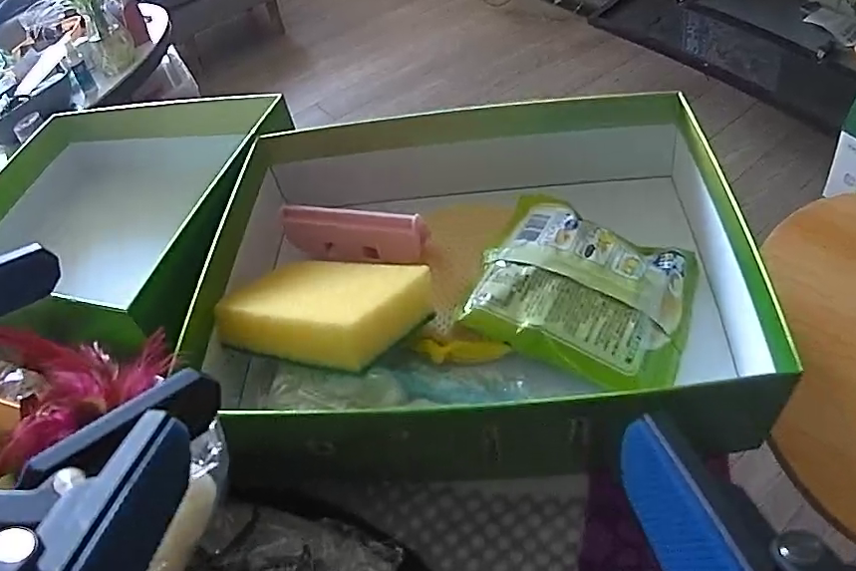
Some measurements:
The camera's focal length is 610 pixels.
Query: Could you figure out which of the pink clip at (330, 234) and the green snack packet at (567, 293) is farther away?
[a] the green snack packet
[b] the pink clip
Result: b
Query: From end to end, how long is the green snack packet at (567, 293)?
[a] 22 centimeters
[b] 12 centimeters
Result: b
